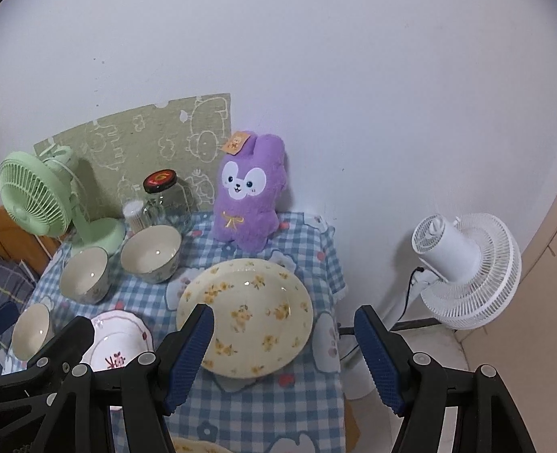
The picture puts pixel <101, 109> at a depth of 39 cm.
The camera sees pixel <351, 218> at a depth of 60 cm.
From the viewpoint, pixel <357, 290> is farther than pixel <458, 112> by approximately 40 cm.
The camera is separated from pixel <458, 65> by 33 cm.
